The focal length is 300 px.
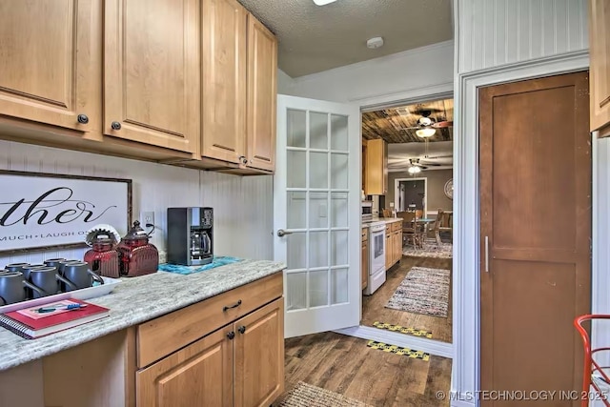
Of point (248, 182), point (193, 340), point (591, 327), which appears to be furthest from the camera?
point (248, 182)

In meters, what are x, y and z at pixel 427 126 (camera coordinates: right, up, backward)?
(1.89, 1.19, -4.60)

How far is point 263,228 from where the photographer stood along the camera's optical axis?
8.70 feet

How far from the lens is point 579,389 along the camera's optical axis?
4.88 ft

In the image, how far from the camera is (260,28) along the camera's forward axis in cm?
200

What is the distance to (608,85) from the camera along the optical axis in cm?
101

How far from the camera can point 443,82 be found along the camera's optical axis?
7.65 feet

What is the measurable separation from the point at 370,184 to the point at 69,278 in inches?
191

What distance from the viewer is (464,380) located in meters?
1.71

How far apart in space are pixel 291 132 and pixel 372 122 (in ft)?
8.35

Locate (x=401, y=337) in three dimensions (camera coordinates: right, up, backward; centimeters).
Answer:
(83, -115, -255)

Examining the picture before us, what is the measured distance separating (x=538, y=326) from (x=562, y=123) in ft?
3.50

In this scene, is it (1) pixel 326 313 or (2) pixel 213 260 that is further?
(1) pixel 326 313

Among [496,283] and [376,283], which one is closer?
[496,283]

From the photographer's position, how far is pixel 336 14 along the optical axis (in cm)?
197

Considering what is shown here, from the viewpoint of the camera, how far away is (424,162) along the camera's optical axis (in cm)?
902

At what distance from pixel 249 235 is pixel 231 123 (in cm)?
106

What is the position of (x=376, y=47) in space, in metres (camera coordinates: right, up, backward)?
(0.56, 1.23, -2.36)

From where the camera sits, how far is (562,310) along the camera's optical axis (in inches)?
60.3

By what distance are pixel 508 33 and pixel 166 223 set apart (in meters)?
2.19

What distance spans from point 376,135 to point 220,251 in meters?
4.27

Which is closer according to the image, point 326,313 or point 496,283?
point 496,283

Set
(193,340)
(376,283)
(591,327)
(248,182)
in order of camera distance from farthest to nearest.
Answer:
(376,283), (248,182), (591,327), (193,340)
